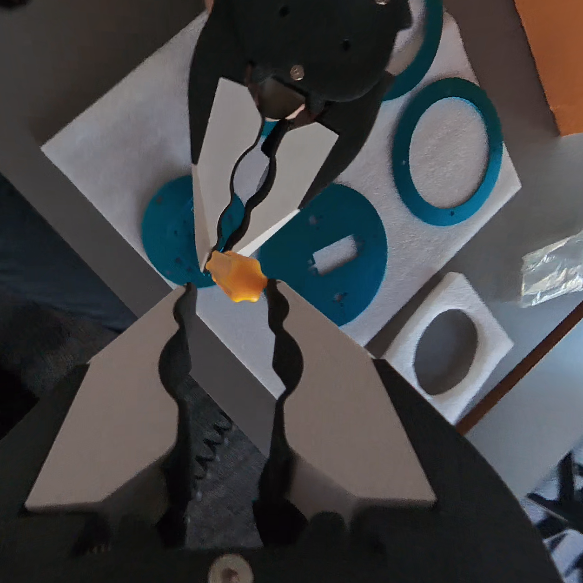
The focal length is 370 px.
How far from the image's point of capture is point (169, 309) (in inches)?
4.34

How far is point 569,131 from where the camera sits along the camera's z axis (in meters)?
0.416

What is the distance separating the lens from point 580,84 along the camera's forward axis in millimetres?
380

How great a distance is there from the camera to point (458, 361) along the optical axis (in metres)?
0.414

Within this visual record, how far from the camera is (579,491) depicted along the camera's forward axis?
1.777 m

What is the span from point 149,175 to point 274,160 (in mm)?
105

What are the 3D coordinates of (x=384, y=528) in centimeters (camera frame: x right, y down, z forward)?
(1.4, 3.8, 6.0)

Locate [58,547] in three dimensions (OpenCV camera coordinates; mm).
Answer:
(-36, 39, 50)

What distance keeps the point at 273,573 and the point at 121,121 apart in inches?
10.53

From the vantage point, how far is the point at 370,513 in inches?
2.46

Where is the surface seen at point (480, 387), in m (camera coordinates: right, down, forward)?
(0.190, 0.103, 0.415)

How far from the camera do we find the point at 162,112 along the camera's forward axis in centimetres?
25.1

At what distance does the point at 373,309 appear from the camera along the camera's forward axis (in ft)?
1.160

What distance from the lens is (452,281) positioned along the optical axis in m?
0.374

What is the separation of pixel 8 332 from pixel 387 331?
0.863 m
